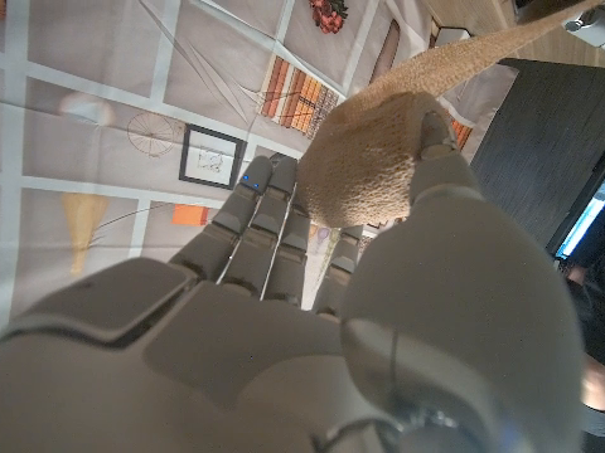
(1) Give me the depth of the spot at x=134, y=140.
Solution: Looks like 466 mm.
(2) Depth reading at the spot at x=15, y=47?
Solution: About 362 mm from the camera.
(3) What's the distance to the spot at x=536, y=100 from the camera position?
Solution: Depth: 1614 mm.
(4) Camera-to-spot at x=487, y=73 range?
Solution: I'd say 904 mm.
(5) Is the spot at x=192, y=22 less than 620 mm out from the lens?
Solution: yes
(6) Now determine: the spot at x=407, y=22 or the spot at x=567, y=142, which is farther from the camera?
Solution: The farther one is the spot at x=567, y=142.
